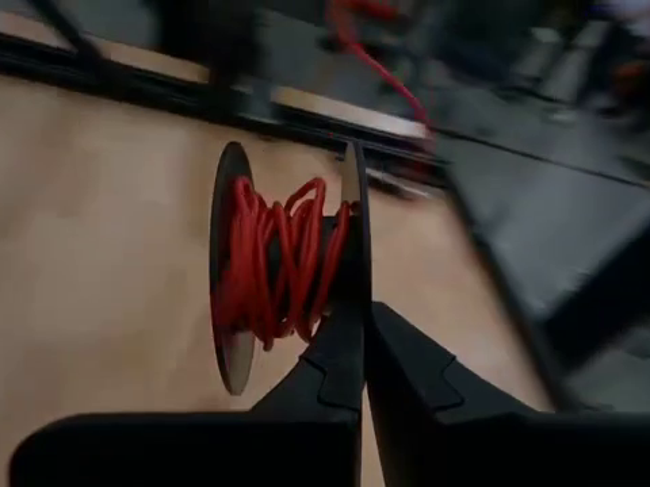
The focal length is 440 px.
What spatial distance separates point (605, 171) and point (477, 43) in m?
1.585

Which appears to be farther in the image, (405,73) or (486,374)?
(405,73)

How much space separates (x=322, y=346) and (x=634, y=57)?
5189 mm

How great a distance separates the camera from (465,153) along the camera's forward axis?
287.7 cm

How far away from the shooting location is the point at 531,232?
238.8cm

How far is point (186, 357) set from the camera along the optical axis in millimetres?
352

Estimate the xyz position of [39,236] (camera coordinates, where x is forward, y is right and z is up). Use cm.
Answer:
(39.0, -25.6, 0.7)

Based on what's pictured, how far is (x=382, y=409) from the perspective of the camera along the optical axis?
0.263 ft

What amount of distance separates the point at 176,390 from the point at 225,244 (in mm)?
255

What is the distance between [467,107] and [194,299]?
3492 mm

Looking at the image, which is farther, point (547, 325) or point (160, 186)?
point (547, 325)

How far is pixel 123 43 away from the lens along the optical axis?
699 millimetres

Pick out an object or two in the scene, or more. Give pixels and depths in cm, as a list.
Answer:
- small spool [239, 272]: 11.2 cm

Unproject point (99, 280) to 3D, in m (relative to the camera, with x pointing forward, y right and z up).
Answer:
(0.377, -0.195, -0.032)

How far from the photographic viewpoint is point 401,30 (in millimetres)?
2927

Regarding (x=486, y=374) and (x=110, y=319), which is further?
(x=486, y=374)

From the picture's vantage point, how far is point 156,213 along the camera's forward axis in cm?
45.8

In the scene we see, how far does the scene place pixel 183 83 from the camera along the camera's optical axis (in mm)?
643
